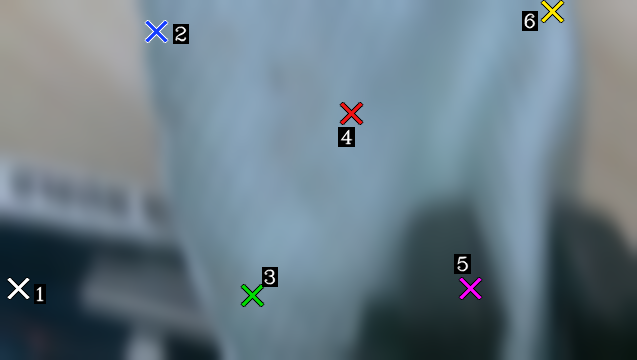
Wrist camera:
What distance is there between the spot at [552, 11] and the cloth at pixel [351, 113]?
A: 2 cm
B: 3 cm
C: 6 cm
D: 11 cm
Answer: B: 3 cm
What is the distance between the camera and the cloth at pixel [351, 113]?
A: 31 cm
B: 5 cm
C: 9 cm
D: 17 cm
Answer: C: 9 cm
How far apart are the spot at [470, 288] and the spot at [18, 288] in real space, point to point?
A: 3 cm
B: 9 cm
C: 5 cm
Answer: B: 9 cm
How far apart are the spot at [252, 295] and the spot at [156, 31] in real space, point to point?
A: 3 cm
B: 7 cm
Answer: A: 3 cm
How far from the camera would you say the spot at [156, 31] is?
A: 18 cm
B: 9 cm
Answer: B: 9 cm
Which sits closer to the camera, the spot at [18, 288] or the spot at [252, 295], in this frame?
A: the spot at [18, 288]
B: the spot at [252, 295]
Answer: B: the spot at [252, 295]
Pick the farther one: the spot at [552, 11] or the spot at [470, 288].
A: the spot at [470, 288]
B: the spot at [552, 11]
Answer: B: the spot at [552, 11]
